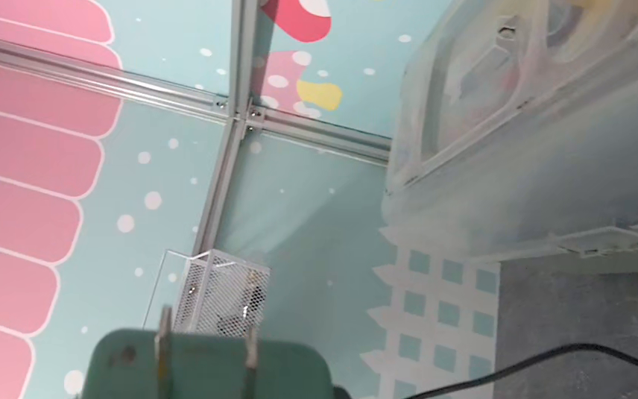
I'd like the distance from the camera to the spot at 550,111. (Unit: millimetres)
303 millimetres
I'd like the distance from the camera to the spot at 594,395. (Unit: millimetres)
576 millimetres
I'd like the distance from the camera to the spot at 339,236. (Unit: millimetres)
846 millimetres
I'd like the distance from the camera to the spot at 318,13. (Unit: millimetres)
613 millimetres
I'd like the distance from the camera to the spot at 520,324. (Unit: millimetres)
724 millimetres
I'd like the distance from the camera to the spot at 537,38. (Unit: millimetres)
319 millimetres
